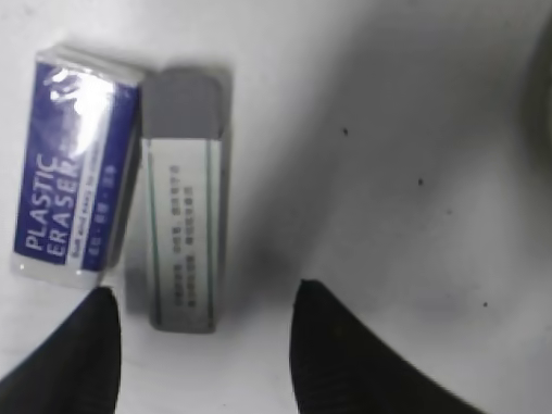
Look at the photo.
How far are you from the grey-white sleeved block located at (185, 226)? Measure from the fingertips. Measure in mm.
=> 30 millimetres, roughly.
